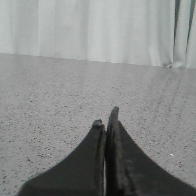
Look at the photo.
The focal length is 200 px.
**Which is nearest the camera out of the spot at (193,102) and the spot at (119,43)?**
The spot at (193,102).

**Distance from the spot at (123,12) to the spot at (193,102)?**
Roughly 16.9 inches.

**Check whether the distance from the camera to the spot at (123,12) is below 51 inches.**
Yes.

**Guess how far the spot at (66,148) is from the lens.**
Roughly 10.6 inches.

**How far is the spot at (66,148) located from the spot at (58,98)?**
Roughly 6.6 inches.

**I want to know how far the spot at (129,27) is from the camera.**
Roughly 28.7 inches.

